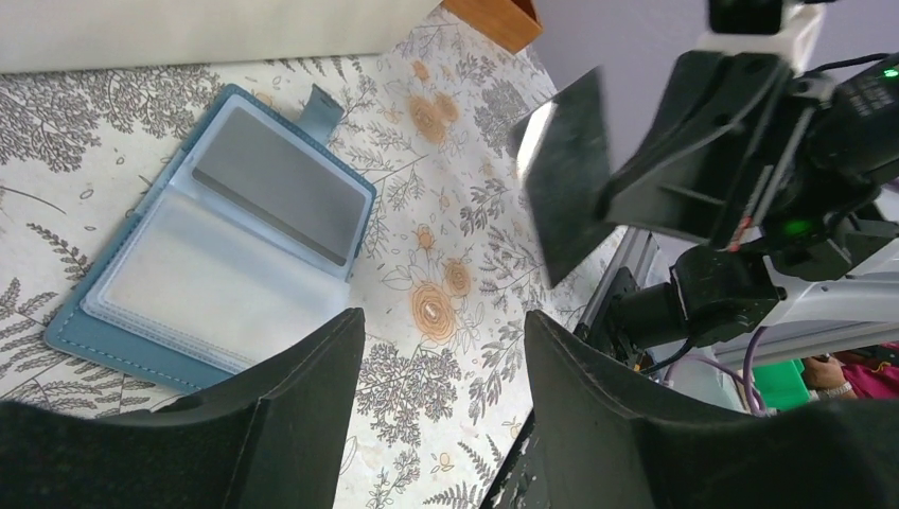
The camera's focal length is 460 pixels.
[request] how far is the blue card holder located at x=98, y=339 away from the gripper tips
Answer in centimeters.
[reply] 12.3
